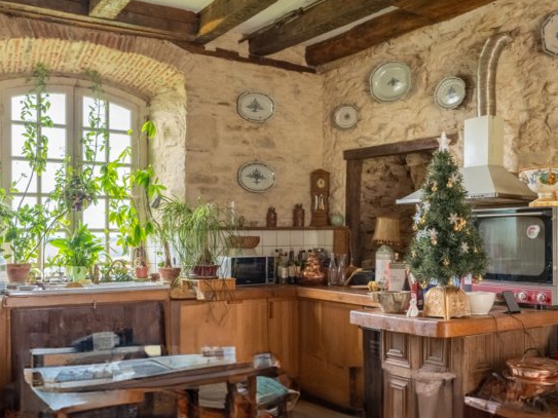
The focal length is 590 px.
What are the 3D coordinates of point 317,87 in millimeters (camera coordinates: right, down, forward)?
(379, -1239, 6087)

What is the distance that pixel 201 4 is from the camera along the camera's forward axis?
4.97 m

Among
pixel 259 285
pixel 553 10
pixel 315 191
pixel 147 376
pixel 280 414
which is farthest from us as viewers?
pixel 315 191

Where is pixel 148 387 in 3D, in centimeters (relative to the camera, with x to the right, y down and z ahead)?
(-53, 73, 239)

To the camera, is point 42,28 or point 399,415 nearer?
point 399,415

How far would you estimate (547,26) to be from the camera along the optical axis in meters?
4.21

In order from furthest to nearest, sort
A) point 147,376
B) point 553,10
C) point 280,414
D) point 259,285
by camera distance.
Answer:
point 259,285, point 553,10, point 280,414, point 147,376

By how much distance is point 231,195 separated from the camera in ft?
18.1

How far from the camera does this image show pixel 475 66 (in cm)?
471

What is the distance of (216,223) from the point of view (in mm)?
4887

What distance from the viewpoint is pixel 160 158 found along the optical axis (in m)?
5.55

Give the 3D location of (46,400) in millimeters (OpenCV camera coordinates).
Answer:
(-915, 751, 2277)

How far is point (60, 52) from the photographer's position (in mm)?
4885

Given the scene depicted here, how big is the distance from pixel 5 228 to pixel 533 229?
3569 mm

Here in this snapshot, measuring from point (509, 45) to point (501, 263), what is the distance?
1.80 m

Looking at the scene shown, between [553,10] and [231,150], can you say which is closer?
[553,10]

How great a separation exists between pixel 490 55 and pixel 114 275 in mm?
3319

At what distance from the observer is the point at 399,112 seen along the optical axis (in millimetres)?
5283

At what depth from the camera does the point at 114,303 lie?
4.25m

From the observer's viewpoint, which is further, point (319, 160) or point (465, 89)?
point (319, 160)

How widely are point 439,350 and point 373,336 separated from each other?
4.90 ft

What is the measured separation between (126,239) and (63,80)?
5.02 ft

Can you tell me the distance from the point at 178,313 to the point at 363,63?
2.91m
